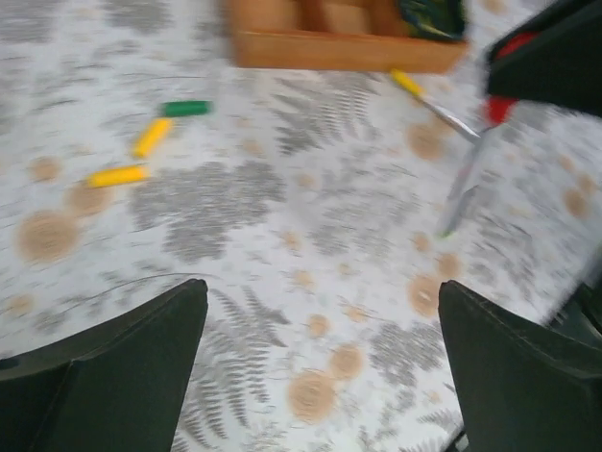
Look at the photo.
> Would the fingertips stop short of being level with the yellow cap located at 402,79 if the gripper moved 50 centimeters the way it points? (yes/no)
no
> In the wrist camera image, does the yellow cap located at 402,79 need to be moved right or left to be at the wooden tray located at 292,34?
left
